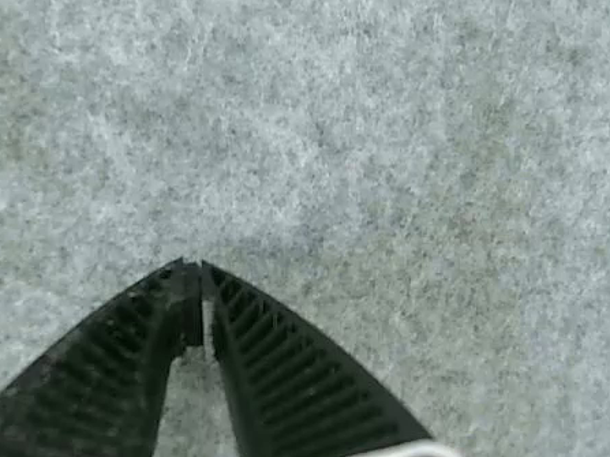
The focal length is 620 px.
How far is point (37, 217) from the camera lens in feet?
0.49

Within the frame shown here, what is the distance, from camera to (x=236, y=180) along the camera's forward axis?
0.16m

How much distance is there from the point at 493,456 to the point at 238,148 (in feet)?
0.36

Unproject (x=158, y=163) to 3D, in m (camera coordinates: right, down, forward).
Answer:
(-0.038, -0.017, 0.156)

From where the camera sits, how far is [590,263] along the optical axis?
0.19 meters

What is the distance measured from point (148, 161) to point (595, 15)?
0.14 meters

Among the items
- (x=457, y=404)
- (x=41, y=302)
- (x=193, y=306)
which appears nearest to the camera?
(x=193, y=306)

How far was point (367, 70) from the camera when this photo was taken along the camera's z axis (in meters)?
0.17

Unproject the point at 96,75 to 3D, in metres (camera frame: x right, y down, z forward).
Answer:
(-0.053, -0.039, 0.152)

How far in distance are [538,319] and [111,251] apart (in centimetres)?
11.9

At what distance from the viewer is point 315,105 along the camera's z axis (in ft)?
0.55

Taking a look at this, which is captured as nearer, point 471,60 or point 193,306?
point 193,306

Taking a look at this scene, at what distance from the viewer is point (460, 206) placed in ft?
0.58

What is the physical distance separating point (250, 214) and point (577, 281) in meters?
0.10

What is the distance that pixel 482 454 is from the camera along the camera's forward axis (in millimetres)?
179

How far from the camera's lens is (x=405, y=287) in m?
0.17

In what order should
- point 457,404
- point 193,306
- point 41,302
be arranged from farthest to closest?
point 457,404
point 41,302
point 193,306

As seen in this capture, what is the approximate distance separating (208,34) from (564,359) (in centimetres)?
13.3

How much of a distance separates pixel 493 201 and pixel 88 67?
11.5 centimetres

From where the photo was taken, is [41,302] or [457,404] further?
[457,404]

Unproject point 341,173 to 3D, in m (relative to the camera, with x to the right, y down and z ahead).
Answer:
(0.010, -0.015, 0.168)

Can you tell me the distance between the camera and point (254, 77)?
162mm
